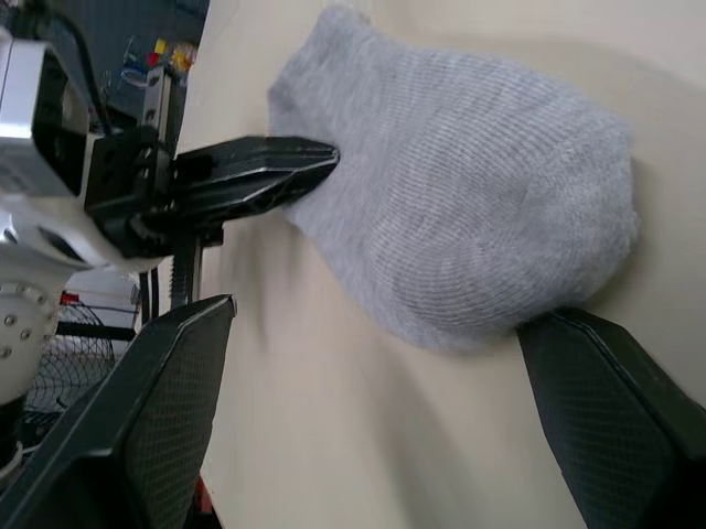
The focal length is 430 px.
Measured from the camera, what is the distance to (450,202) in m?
0.093

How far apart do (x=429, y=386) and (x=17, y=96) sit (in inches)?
5.68

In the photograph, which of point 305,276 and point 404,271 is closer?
point 404,271

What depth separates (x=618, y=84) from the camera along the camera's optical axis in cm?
7.9

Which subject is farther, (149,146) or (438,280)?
(149,146)

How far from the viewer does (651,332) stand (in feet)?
0.251

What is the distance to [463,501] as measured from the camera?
0.349 ft

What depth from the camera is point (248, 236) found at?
0.911 ft

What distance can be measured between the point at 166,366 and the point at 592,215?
7.3 cm

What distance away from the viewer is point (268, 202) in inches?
7.08

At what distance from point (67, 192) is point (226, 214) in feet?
0.188

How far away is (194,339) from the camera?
0.246ft

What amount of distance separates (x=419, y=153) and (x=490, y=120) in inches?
0.70

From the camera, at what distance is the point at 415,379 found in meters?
0.126

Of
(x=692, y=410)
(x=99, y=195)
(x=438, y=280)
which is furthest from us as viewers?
(x=99, y=195)

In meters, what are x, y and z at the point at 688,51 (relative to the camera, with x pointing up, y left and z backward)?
(0.037, -0.059, -0.074)

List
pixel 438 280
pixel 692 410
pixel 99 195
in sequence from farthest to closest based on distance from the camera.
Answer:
pixel 99 195 → pixel 438 280 → pixel 692 410

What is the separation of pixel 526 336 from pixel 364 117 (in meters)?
0.093

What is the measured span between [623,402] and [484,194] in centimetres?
4.4

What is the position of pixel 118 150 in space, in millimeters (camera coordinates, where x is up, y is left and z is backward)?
(45, 94, -172)

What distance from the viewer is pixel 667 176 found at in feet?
0.238

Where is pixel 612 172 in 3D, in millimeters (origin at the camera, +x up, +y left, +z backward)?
(15, -45, -74)

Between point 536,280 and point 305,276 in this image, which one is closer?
point 536,280
